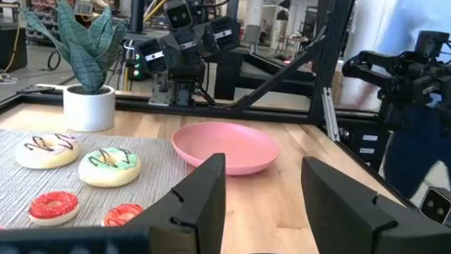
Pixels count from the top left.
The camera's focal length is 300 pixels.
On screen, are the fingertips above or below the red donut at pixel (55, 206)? The fingertips appear above the red donut at pixel (55, 206) in the picture.
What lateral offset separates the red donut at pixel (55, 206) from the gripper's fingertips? It comes to 21.6 cm left.
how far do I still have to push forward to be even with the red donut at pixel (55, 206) I'd say 17.6 cm.
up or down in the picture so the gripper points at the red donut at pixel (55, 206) Down.
